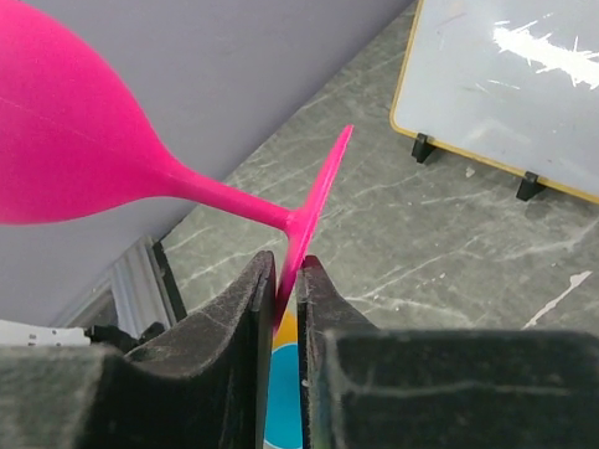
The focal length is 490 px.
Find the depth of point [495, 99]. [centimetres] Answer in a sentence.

In this image, the depth of point [495, 99] is roughly 53.6 cm.

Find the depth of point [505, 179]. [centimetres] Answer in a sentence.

In this image, the depth of point [505, 179] is roughly 55.9 cm.

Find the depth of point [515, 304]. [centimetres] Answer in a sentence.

In this image, the depth of point [515, 304] is roughly 49.4 cm.

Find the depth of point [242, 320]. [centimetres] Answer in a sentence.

In this image, the depth of point [242, 320] is roughly 9.2 cm.

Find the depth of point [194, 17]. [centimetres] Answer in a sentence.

In this image, the depth of point [194, 17] is roughly 68.9 cm.

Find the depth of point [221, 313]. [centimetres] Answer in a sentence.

In this image, the depth of point [221, 313] is roughly 9.5 cm.

